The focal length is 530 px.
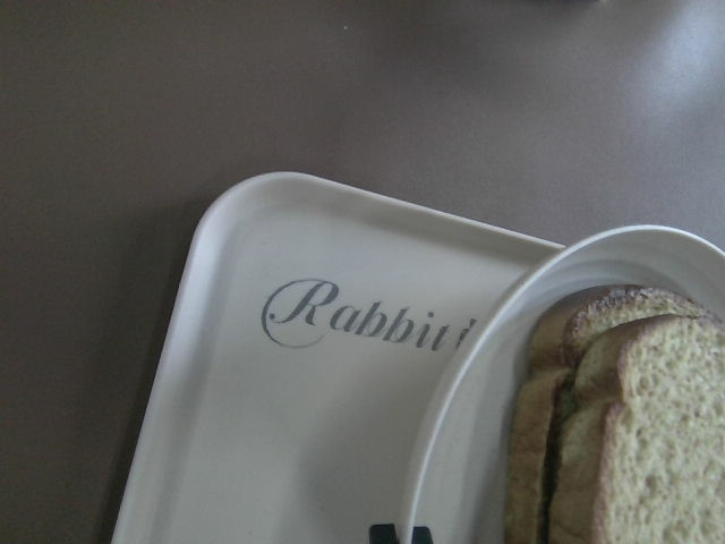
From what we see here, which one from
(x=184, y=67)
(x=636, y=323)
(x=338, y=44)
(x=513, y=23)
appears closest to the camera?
(x=636, y=323)

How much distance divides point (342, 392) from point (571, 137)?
16.5 cm

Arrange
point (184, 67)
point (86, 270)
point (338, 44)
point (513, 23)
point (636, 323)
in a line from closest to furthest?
point (636, 323) < point (86, 270) < point (184, 67) < point (338, 44) < point (513, 23)

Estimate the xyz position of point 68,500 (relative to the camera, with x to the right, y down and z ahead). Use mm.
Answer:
(-97, 74, 173)

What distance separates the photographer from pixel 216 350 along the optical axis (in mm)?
191

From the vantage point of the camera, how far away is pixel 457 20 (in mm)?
248

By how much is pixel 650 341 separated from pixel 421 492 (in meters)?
0.083

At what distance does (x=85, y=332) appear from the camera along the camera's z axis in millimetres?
182

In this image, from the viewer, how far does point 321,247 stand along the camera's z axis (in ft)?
0.682

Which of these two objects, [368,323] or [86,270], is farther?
[368,323]

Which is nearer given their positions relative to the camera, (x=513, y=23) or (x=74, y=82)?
(x=74, y=82)

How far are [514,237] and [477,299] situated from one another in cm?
3.2

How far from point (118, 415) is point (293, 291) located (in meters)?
0.074

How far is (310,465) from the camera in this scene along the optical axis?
19.4 cm

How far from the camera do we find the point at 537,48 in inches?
10.18

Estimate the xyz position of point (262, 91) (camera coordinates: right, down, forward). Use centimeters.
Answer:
(-4.1, -7.5, 21.4)

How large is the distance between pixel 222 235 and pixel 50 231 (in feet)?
0.191

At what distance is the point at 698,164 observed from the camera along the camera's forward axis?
0.275 m

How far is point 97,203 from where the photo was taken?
0.622 ft

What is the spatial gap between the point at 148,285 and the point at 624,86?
9.75 inches

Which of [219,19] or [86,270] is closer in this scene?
[86,270]

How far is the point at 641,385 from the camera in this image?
0.505 ft

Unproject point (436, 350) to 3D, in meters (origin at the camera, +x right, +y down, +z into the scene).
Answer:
(0.030, 0.031, 0.215)
